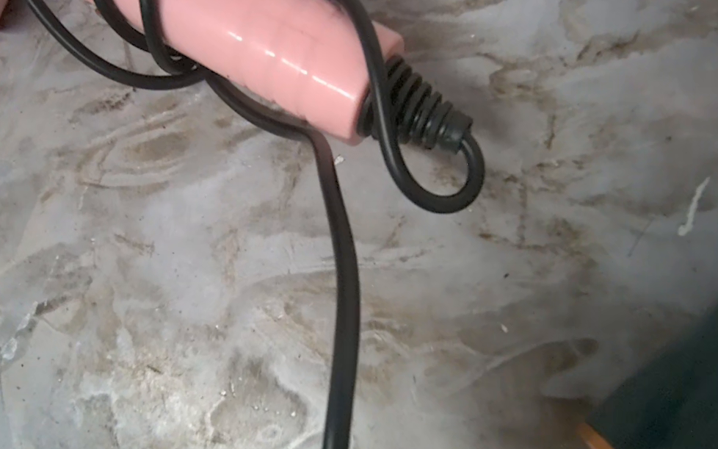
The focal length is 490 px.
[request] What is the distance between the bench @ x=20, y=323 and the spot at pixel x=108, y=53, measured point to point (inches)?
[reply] The distance is about 4.3 in.
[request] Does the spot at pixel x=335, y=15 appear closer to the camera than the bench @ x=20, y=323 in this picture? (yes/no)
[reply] yes
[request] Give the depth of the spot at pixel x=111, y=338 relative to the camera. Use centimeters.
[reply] 18.4 cm from the camera.
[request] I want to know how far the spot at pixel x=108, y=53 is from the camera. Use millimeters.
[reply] It's roughly 201 mm from the lens.
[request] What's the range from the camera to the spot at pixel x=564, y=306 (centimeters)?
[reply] The depth is 15.6 cm.
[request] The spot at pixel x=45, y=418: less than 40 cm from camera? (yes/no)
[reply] yes
